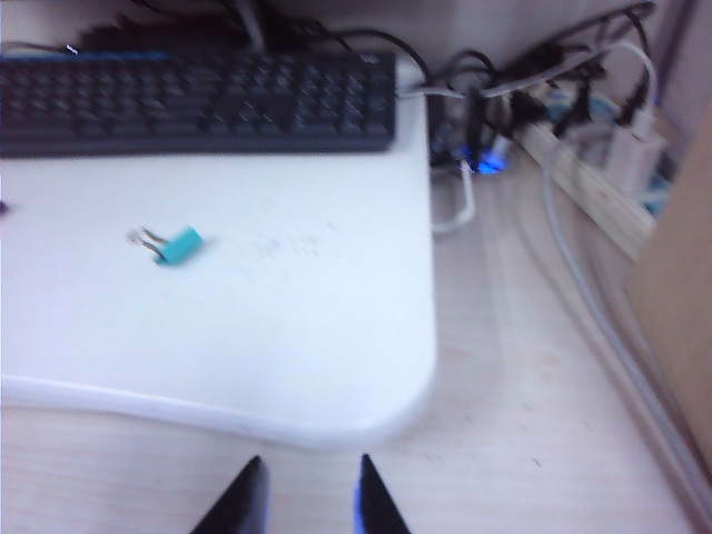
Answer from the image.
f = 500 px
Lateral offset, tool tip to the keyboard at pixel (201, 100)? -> Roughly 5.1 inches to the left.
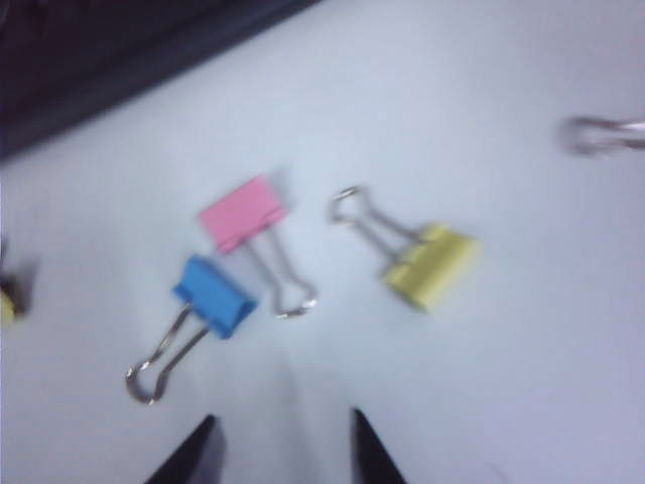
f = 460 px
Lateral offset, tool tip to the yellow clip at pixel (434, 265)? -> Roughly 1.6 inches to the right.
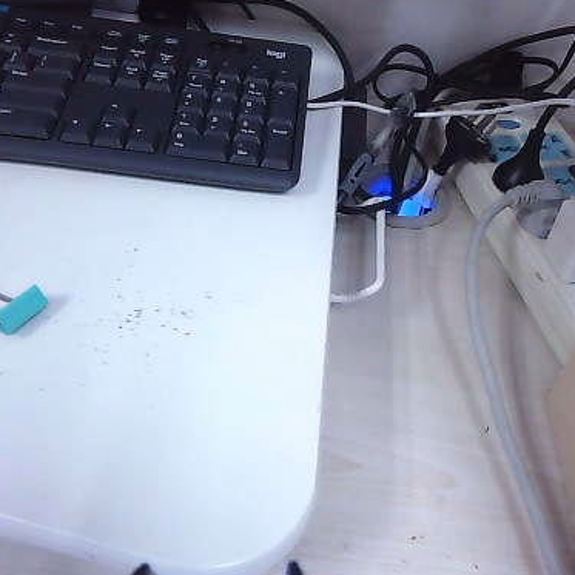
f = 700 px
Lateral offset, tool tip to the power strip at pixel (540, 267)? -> Roughly 6.4 inches to the right.
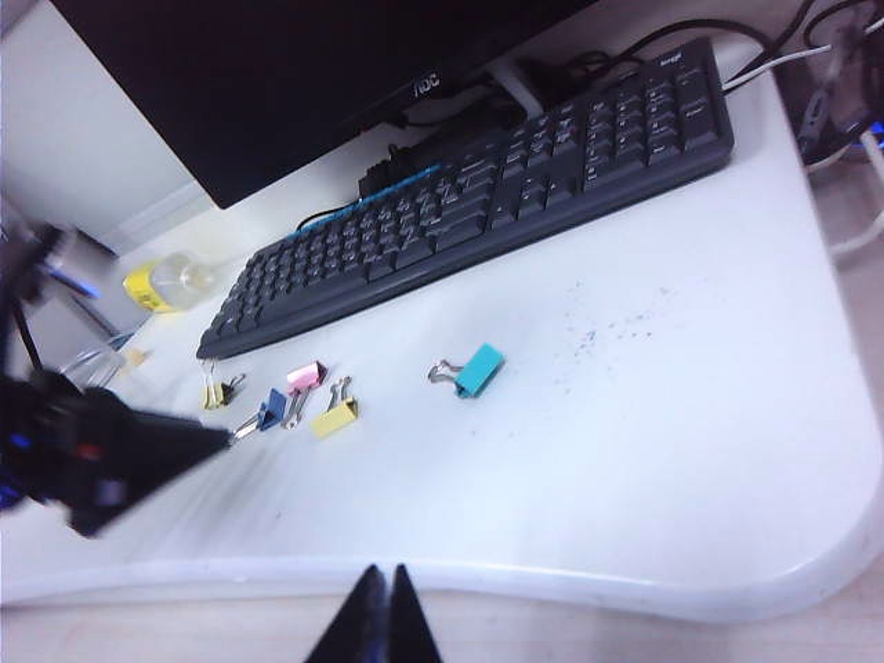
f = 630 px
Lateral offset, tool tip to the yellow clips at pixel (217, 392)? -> Roughly 6.6 inches to the left.
